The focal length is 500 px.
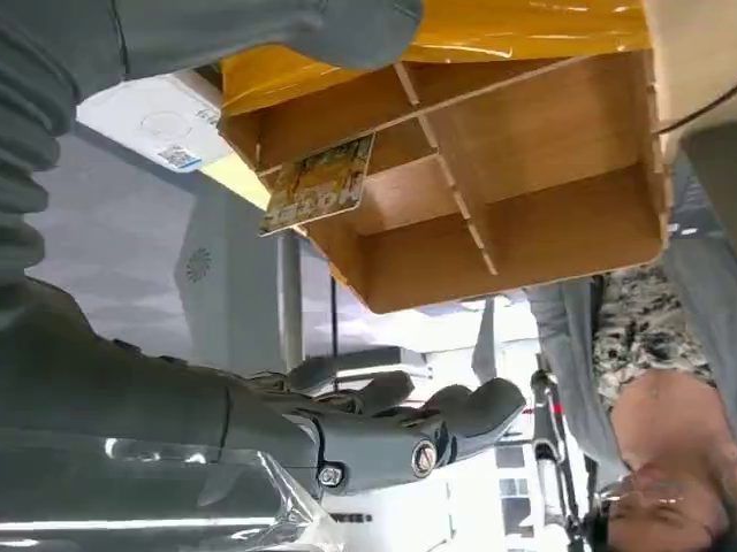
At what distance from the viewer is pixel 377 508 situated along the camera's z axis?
4.961 m

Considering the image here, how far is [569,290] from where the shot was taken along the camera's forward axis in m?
0.906

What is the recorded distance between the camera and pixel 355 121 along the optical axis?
24.2cm

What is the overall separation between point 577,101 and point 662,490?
631 millimetres

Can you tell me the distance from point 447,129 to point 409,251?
109 millimetres

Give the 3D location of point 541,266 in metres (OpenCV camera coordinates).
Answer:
(0.106, -0.006, 0.303)

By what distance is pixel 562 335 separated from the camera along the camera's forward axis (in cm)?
91.2

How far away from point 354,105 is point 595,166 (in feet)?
0.516

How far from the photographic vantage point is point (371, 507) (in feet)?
16.285

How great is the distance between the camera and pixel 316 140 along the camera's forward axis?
25.1 cm

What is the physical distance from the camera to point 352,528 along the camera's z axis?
4.894m

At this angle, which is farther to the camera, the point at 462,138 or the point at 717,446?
the point at 717,446

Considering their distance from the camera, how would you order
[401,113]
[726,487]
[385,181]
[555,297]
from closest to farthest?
[401,113]
[385,181]
[726,487]
[555,297]

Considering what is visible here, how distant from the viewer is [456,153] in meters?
0.273

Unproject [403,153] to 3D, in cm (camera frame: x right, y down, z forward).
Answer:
(1.8, -6.4, 26.0)

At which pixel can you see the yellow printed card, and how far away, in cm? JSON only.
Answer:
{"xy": [318, 185], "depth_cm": 23.8}

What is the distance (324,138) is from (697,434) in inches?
30.19

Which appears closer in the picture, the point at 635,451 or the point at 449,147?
the point at 449,147
